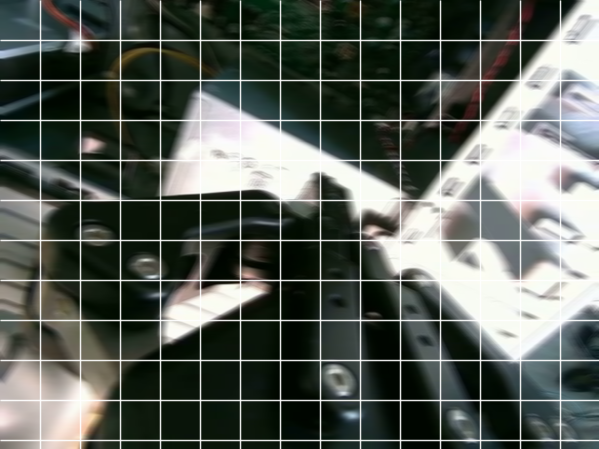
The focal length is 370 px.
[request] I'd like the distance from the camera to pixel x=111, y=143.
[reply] 220 mm
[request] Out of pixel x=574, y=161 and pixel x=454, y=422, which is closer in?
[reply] Pixel x=454, y=422
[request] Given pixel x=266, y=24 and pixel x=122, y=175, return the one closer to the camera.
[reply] Pixel x=122, y=175
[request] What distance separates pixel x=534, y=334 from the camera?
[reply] 503 mm
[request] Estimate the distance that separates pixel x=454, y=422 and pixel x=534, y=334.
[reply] 543 mm
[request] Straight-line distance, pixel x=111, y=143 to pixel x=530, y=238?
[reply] 305 mm
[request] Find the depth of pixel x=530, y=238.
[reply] 286 mm
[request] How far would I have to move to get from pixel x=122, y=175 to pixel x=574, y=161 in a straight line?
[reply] 406 mm
